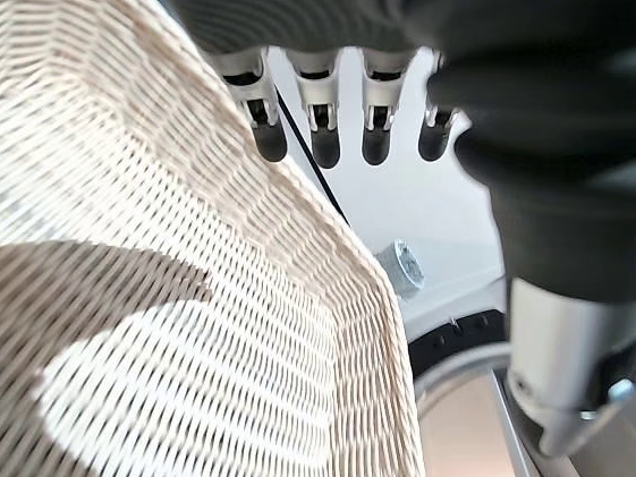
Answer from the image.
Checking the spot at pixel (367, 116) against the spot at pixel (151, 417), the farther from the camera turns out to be the spot at pixel (151, 417).
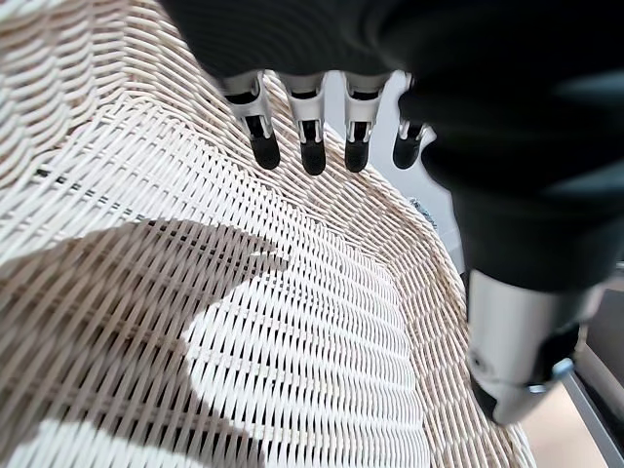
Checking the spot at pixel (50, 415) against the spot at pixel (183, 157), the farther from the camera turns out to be the spot at pixel (183, 157).
